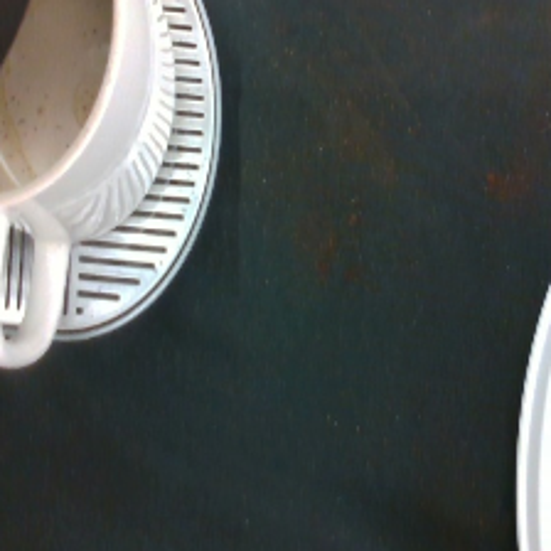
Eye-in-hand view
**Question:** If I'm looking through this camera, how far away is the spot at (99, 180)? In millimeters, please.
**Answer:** around 238 millimeters

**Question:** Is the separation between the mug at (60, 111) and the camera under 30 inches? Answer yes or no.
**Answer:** yes

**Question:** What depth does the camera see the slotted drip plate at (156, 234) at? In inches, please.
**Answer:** around 11.8 inches

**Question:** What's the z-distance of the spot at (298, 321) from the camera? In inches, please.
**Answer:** around 12.7 inches

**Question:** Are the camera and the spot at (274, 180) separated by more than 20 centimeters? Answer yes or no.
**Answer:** yes

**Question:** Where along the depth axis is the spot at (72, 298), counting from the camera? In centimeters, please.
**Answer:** around 29.7 centimeters

